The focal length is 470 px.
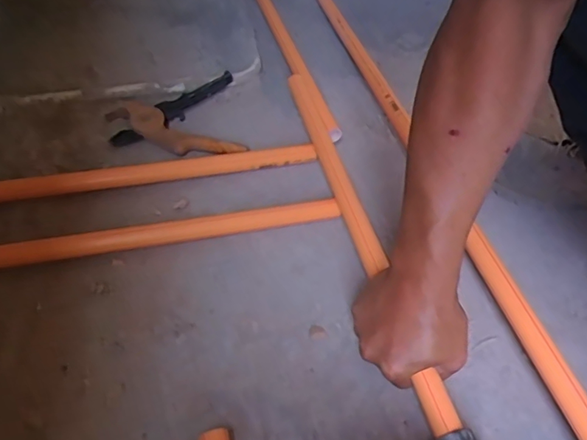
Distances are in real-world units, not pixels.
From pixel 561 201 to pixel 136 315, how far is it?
52.6cm

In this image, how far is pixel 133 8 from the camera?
0.893 m

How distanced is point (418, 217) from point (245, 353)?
219 millimetres

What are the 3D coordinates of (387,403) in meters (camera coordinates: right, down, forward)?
(0.090, 0.176, 0.453)

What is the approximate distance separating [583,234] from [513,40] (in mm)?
377

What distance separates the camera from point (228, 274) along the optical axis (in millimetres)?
533

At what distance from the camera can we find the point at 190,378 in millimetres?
457

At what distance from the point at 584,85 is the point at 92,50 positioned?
0.691m

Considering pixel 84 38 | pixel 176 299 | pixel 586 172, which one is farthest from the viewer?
pixel 84 38

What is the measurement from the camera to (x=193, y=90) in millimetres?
722

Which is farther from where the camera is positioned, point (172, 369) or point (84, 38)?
point (84, 38)

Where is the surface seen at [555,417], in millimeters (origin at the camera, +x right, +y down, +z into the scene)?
(252, 191, 456)

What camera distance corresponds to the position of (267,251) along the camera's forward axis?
0.555 meters

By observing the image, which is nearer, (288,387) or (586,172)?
(288,387)

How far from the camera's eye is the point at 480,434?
0.441 metres

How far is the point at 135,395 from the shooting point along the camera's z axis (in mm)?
446

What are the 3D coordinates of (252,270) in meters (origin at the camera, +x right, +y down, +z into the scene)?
(-0.046, 0.057, 0.538)

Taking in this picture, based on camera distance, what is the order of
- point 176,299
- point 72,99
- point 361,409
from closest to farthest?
point 361,409, point 176,299, point 72,99

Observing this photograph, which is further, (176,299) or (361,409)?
(176,299)

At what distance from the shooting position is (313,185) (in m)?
0.620

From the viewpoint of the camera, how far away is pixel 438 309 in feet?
1.316

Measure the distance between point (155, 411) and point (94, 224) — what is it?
24.7 centimetres

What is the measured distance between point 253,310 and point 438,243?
21.4cm
